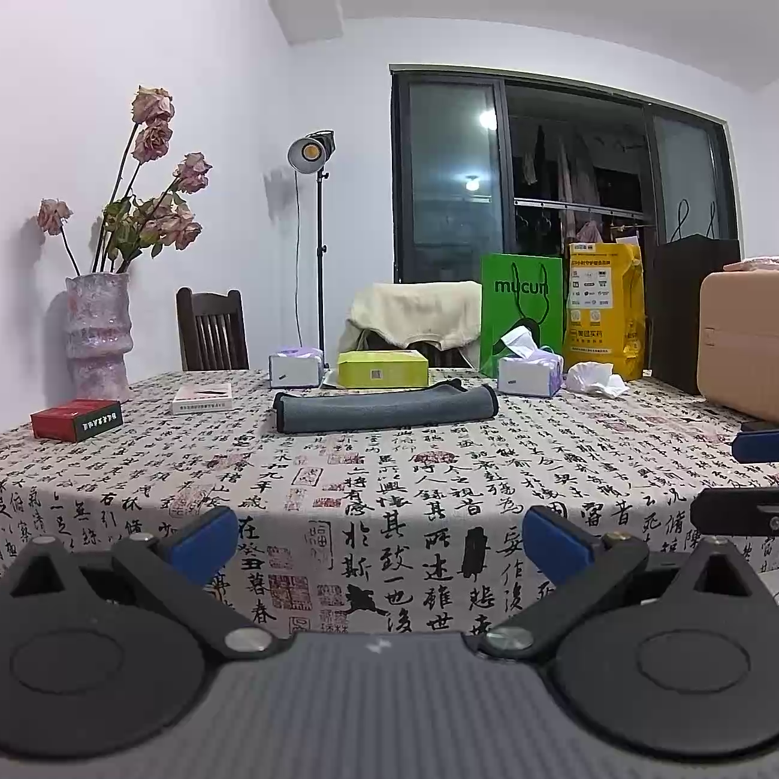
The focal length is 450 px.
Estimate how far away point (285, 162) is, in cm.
209.7
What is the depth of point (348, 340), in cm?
176.7
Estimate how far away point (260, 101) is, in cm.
167.8
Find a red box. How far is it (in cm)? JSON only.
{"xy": [77, 420], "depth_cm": 48.7}
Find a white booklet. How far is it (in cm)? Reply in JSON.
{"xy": [202, 399], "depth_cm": 65.1}
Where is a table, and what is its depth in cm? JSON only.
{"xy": [444, 480], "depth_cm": 39.3}
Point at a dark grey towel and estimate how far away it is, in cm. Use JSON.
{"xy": [384, 409], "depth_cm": 55.7}
